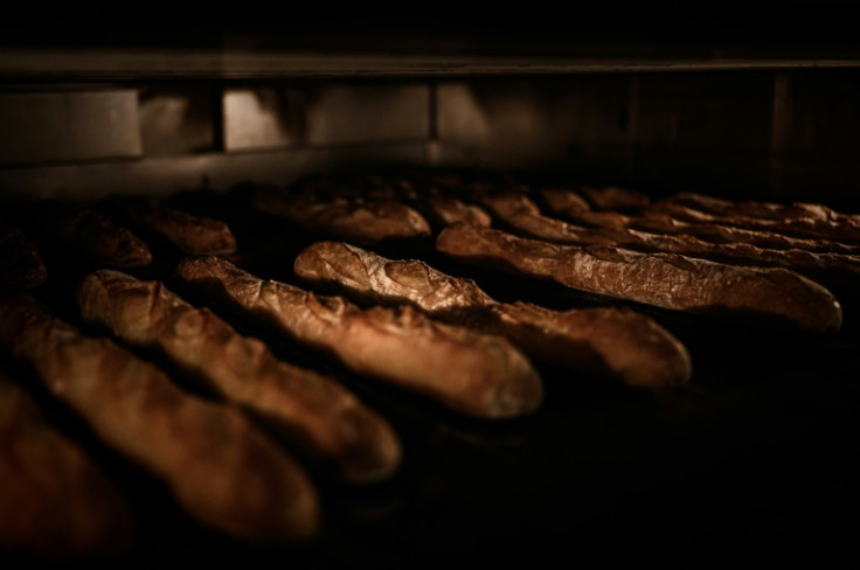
Depth reading at the baguette located at (653, 279) in inches? Answer: It's about 47.1 inches away.
